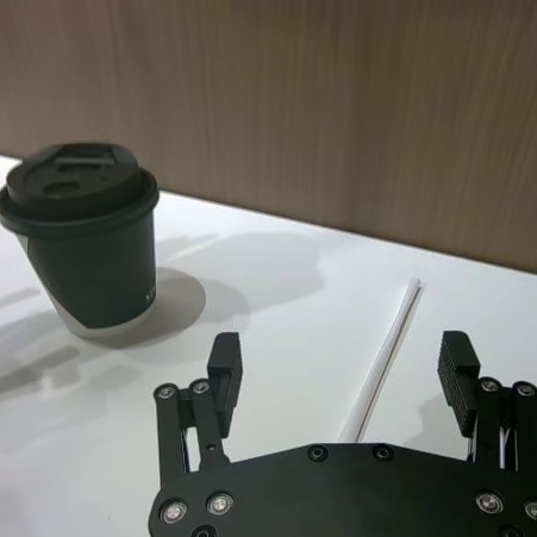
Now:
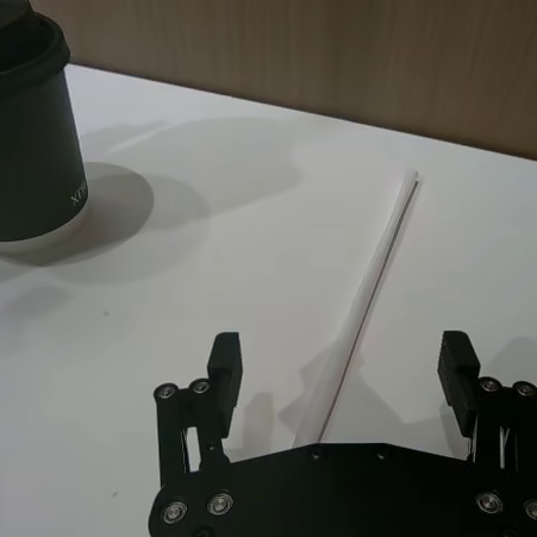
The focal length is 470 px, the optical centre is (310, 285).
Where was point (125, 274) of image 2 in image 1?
[182, 357]
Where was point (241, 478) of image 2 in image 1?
on the gripper
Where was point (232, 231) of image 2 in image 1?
[267, 325]
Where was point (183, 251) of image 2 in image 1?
hidden
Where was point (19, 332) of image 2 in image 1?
[100, 400]
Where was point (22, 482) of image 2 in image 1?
[101, 515]
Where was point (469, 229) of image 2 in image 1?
[462, 327]
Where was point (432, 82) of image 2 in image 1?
[431, 208]
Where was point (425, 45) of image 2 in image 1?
[424, 182]
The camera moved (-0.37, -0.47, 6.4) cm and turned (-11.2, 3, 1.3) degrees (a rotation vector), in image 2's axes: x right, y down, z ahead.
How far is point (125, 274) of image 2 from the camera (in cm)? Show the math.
In image 1: (182, 357)
Lens distortion: small
Without the rotation = (182, 357) rotated by (11.2, -3, -1.3) degrees = (157, 268)
Disparity in x = 157 - 125 = 32 px
Pixels from centre = 157 - 310 = -153 px
Depth = (focal length · move right - pixels from centre · move ahead) / disparity = (470 · (-0.37) - (-153) · 6.4) / 32 = (-173.9 - (-979.2)) / 32 = 805.3 / 32 = 25.2 cm
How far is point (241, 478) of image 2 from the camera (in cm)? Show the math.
In image 1: it moves with the camera, so can't triangulate
Depth ≈ 11.4 cm
